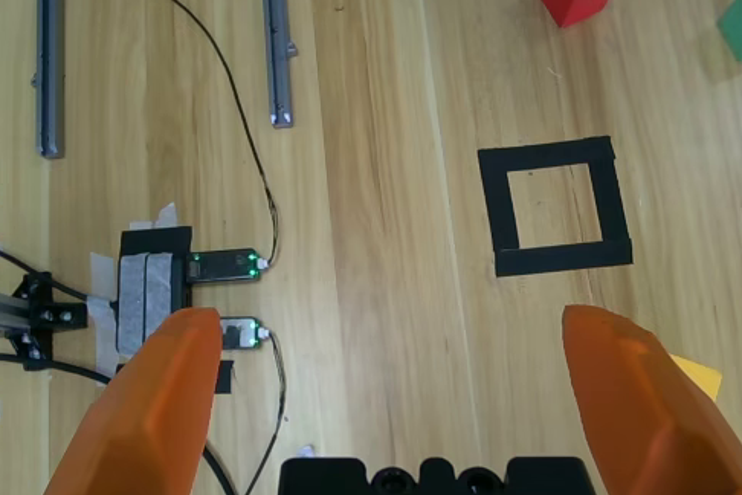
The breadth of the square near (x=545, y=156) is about 10 centimeters.
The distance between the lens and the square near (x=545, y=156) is 46 centimeters.
